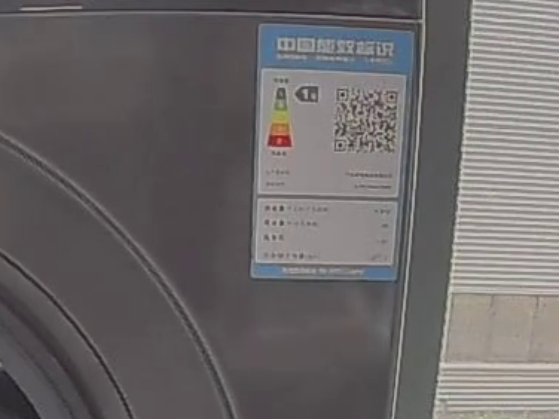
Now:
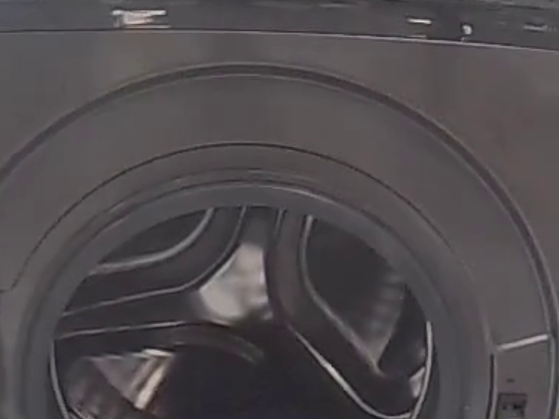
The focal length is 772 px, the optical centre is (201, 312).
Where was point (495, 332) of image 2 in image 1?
out of view
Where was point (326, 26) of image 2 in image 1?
out of view
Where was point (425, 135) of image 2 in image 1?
out of view
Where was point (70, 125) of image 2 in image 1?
out of view
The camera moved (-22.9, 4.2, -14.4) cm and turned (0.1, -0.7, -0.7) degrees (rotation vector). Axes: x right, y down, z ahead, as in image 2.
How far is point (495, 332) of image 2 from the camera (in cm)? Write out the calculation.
In image 1: out of view, so can't triangulate
Depth by eye ≈ 52.2 cm
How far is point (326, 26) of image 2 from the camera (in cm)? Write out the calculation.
In image 1: out of view, so can't triangulate
Depth by eye ≈ 45.4 cm
